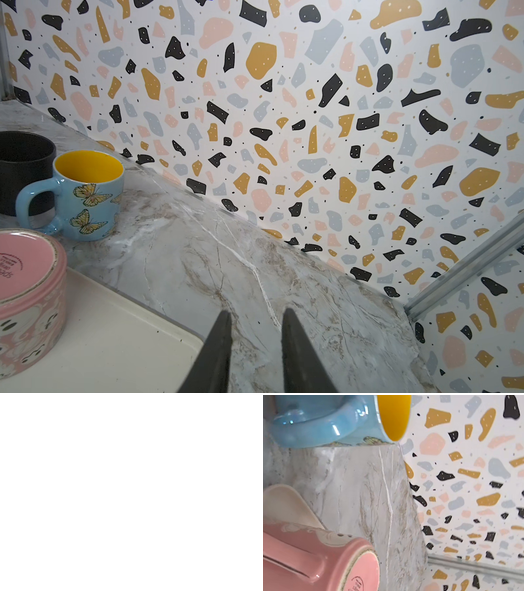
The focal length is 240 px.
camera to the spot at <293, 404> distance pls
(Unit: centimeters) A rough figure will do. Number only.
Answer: 23
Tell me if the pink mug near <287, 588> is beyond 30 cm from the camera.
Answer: No
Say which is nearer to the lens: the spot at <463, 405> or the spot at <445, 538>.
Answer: spot at <463, 405>
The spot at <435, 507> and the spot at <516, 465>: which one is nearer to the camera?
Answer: spot at <516, 465>
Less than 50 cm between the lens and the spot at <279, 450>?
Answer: Yes
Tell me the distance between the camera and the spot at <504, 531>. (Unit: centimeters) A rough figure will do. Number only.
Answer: 73
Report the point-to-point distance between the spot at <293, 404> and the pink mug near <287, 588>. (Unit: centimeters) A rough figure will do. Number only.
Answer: 16
